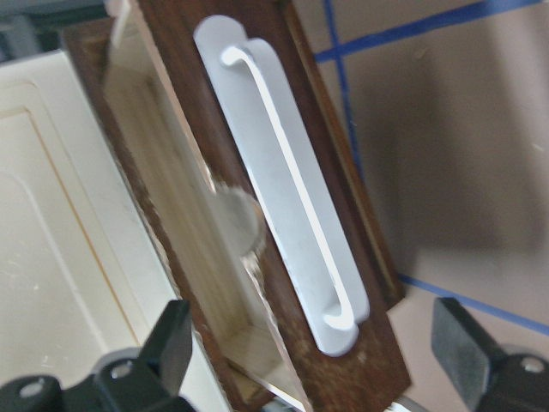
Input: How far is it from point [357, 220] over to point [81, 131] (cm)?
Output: about 25.6 centimetres
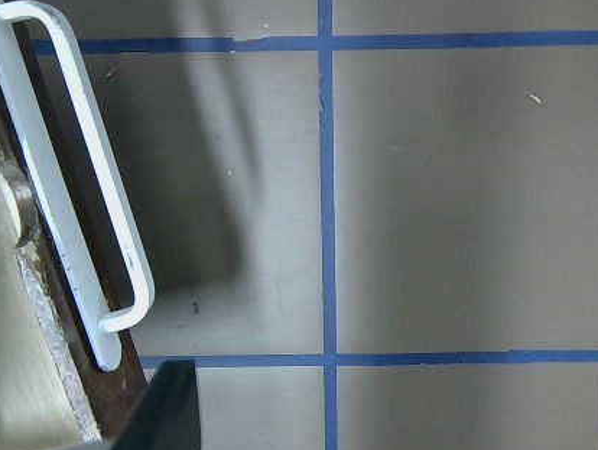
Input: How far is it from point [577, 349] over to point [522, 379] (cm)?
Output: about 4.8 centimetres
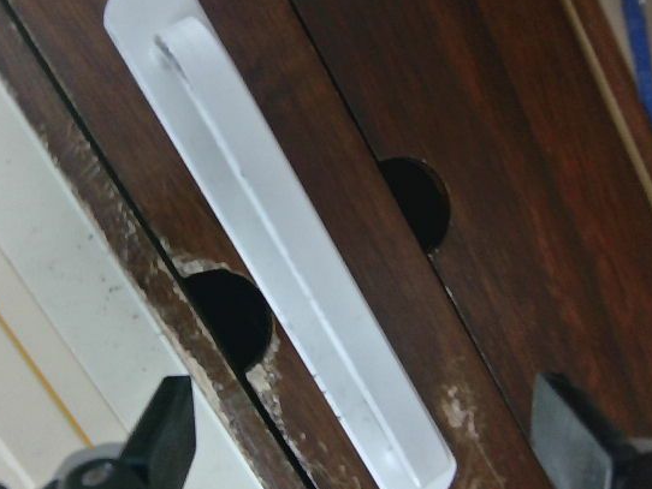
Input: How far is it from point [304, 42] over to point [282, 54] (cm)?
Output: about 0.9 centimetres
